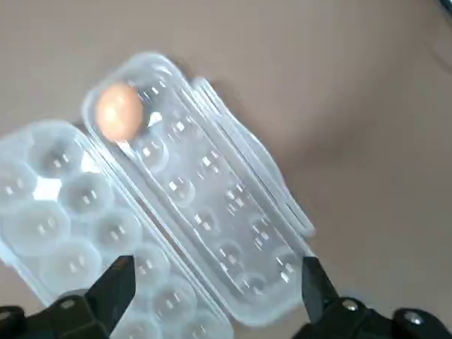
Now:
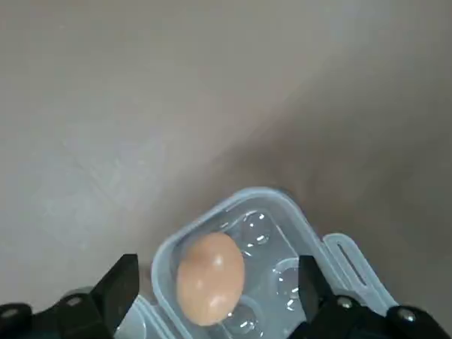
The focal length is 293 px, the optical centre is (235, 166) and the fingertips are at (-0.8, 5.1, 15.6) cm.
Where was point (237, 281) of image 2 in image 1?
[135, 114]
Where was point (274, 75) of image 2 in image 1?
out of view
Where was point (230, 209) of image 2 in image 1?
[132, 70]
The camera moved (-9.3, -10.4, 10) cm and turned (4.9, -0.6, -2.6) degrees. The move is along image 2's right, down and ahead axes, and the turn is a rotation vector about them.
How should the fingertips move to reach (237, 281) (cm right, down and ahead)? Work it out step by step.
In image 1: (135, 114)
Lens distortion: small
Corrected for the turn = (135, 114) rotated by (-4.9, 0.6, 2.6) degrees = (141, 135)
Disparity in y = 135 - 281 = -146 px
Pixels from centre = 135 - 166 = -31 px
Depth = (focal length × move down - pixels from centre × move ahead) / disparity = (293 × (-10.4) - (-31) × 10) / (-146) = (-3047.2 - (-310)) / (-146) = -2737.2 / (-146) = 18.7 cm
Right of the camera = (x - centre x) × depth / focal length = (237 - 235) × 18.7 / 293 = 0.1 cm
Down from the camera = (y - centre y) × depth / focal length = (281 - 166) × 18.7 / 293 = 7.3 cm
Offset = (right, down, depth) - fingertips = (0.1, 7.3, 18.7) - (-0.8, 5.1, 15.6) = (0.9, 2.2, 3.1) cm
Would closing now pinch that exact spot? no
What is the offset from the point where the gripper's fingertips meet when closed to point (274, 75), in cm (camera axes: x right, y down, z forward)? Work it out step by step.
In image 1: out of view, so can't triangulate
Estimated depth ≈ 20.7 cm
Right of the camera = (x - centre x) × depth / focal length = (274 - 235) × 20.7 / 293 = 2.8 cm
Down from the camera = (y - centre y) × depth / focal length = (75 - 166) × 20.7 / 293 = -6.4 cm
Offset = (right, down, depth) - fingertips = (2.8, -6.4, 20.7) - (-0.8, 5.1, 15.6) = (3.6, -11.5, 5.1) cm
Would closing now pinch that exact spot? no
